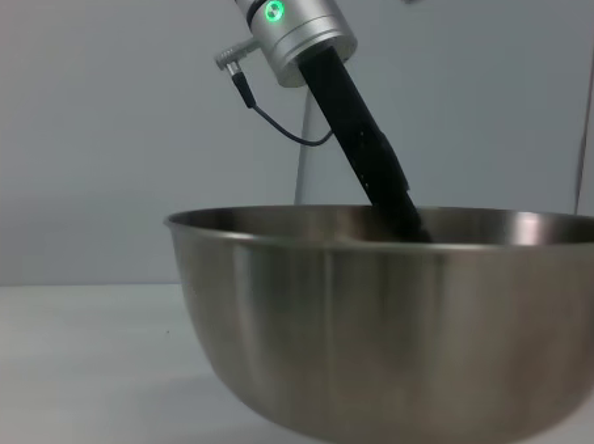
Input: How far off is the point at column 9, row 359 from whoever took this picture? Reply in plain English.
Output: Approximately 0.576 m.
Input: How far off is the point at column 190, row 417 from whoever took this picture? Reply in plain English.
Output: Approximately 0.498 m.
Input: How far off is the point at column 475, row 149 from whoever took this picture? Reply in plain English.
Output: Approximately 0.805 m.
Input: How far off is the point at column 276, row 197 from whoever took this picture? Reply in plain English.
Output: Approximately 1.021 m.
